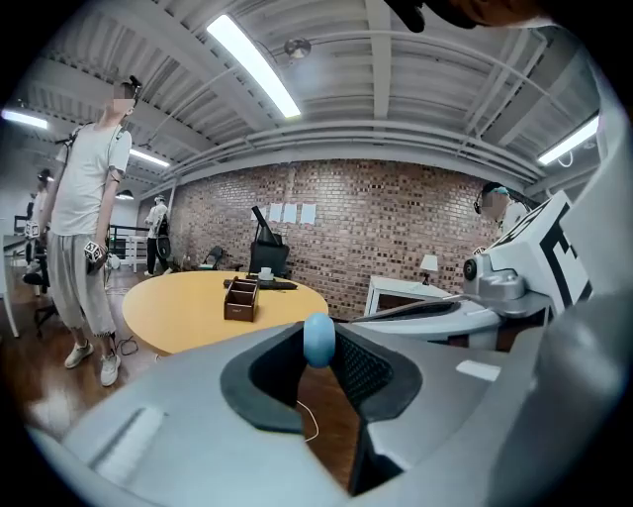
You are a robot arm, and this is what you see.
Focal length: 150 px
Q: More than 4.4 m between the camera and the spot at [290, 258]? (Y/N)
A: N.
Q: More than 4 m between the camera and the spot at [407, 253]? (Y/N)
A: N.
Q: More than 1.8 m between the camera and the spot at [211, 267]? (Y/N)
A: Y.
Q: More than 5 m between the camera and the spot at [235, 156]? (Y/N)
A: N.
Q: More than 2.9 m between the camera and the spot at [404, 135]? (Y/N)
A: N.
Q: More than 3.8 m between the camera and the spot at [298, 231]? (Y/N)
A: N.
